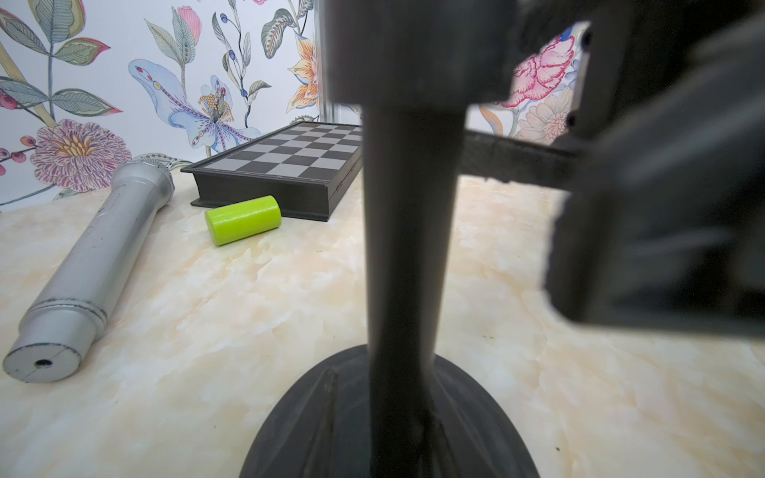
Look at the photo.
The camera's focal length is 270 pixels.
> do the fingertips undershoot the chessboard case at (x=301, y=165) when the gripper goes 100 millimetres forward? Answer in JSON.
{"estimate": true}
> Is it more than 100 millimetres in a straight line from the gripper's fingertips to the chessboard box at (x=306, y=198)? Answer in JSON.
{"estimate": true}
> in the photo, which way should the gripper shift sideways to get out of the way of the green cylinder? Answer in JSON.
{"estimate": "right"}
> To line up with the chessboard case at (x=301, y=165), should the gripper sidestep left or right? Answer in JSON.
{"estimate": "left"}
